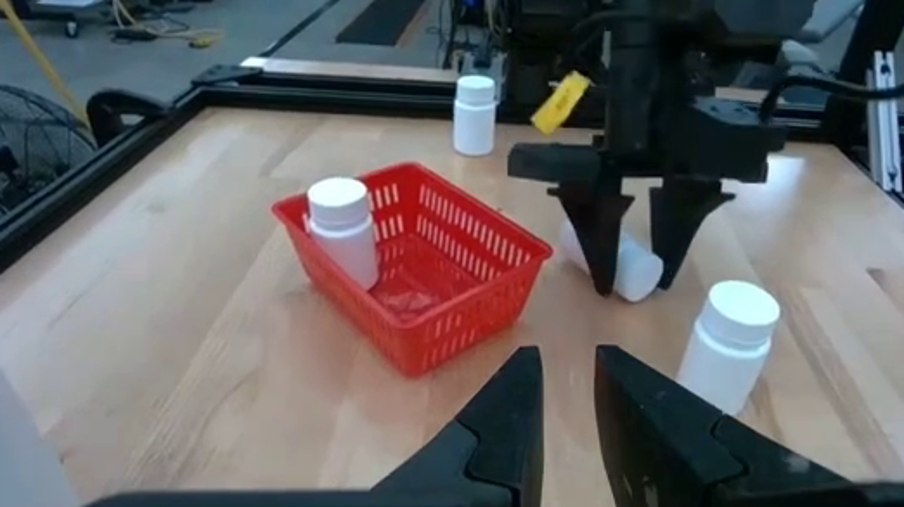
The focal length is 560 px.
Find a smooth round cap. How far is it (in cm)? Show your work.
Pixel: (740, 314)
Edges: (707, 300), (773, 327)
Span in the image = √((773 − 707)² + (327 − 300)²) = 71 px
Actual span ≈ 3.4 cm
Depth = focal length × actual span ÷ span in the image = 560 × 3.4 ÷ 71 = 26.8 cm
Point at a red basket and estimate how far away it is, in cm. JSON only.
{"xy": [463, 258], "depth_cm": 40.2}
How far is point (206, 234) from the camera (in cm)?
43.3
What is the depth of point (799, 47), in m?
0.843
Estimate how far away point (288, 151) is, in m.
0.553
